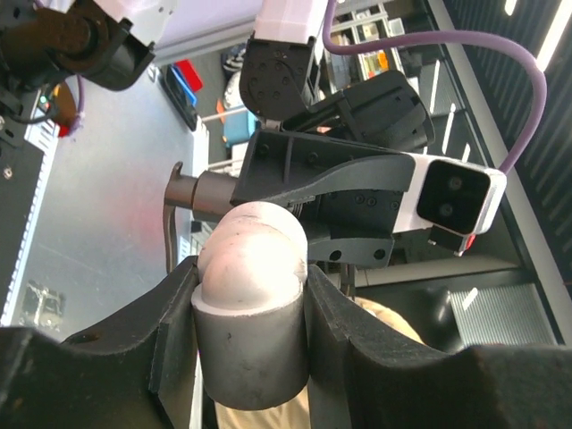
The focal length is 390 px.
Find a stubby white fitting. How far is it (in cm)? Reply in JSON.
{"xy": [251, 261], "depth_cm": 10.7}
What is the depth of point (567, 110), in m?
2.996
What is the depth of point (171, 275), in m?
0.120
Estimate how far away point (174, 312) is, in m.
0.094
